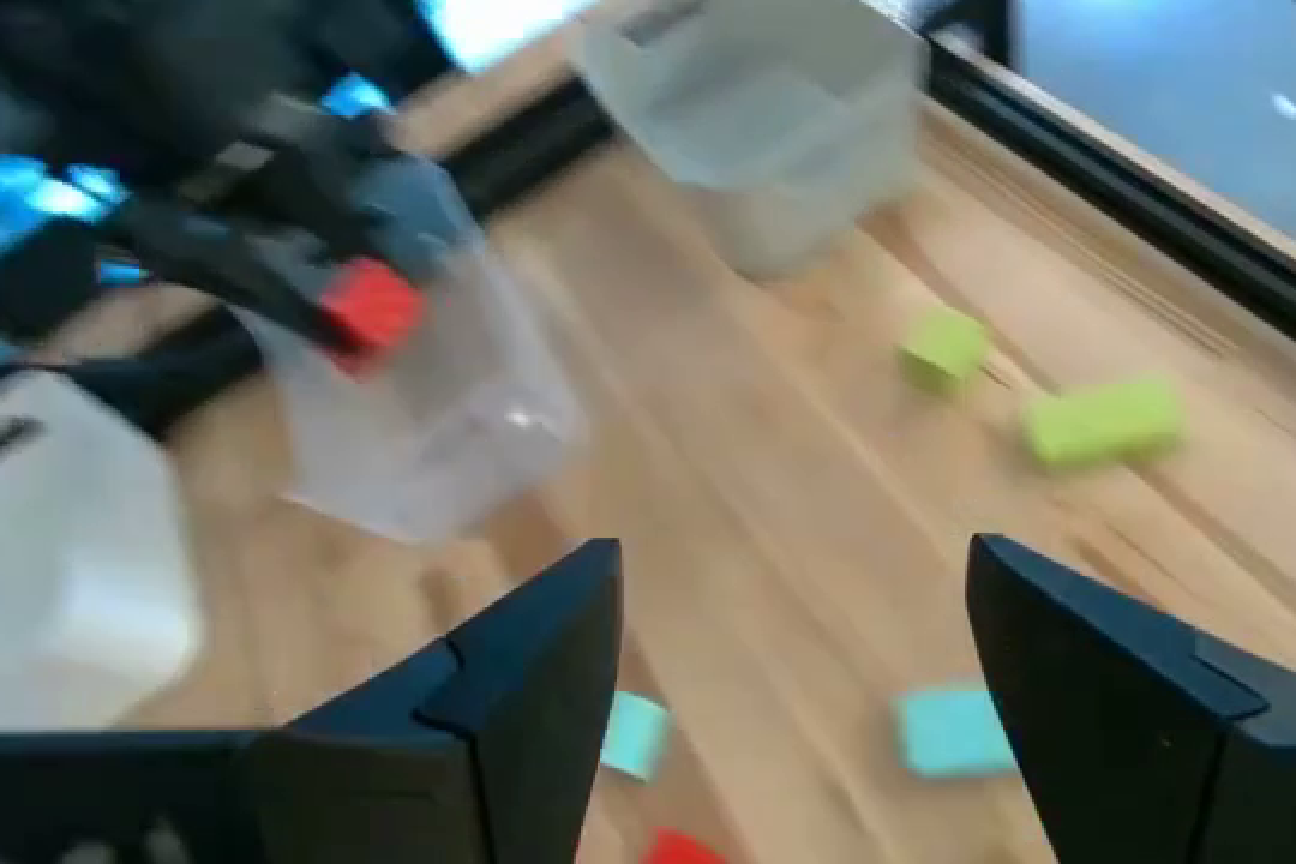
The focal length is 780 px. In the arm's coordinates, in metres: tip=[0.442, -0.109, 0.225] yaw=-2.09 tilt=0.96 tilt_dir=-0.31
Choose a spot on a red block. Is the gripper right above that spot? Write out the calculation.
Red block: pixel (370, 301)
Spot straight below the gripper: (928, 795)
Error right in the image: about -0.195 m
Error up in the image: about 0.178 m
Image right, in the arm's axes = (cos(yaw), sin(yaw)) = (cos(-2.09), sin(-2.09)) = (-0.496, -0.868)
Image up, in the arm's axes = (-sin(yaw), cos(yaw)) = (0.868, -0.496)
Move = error right * image right + error up * image up = -0.195 * (-0.496, -0.868) + 0.178 * (0.868, -0.496) = (0.251, 0.081) m
Target = tip + move = (0.442, -0.109) + (0.251, 0.081) = (0.693, -0.028) m
Length of the move = sqrt(0.251^2 + 0.081^2) = 0.264 m
Lined up (within 0.02 m)? 0.264 >= 0.02, so no
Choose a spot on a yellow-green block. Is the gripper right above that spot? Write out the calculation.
Yellow-green block: pixel (1117, 421)
Spot straight below the gripper: (928, 795)
Error right in the image: about 0.099 m
Error up in the image: about 0.142 m
Image right, in the arm's axes = (cos(yaw), sin(yaw)) = (cos(-2.09), sin(-2.09)) = (-0.496, -0.868)
Image up, in the arm's axes = (-sin(yaw), cos(yaw)) = (0.868, -0.496)
Move = error right * image right + error up * image up = 0.099 * (-0.496, -0.868) + 0.142 * (0.868, -0.496) = (0.074, -0.156) m
Target = tip + move = (0.442, -0.109) + (0.074, -0.156) = (0.516, -0.265) m
Length of the move = sqrt(0.074^2 + (-0.156)^2) = 0.173 m
Lined up (within 0.02 m)? 0.173 >= 0.02, so no
